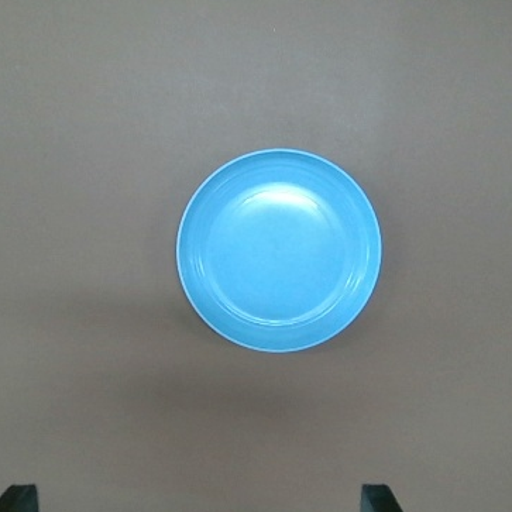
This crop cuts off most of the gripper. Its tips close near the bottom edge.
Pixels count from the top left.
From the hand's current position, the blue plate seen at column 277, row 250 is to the right.
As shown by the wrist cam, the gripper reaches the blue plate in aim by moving up.
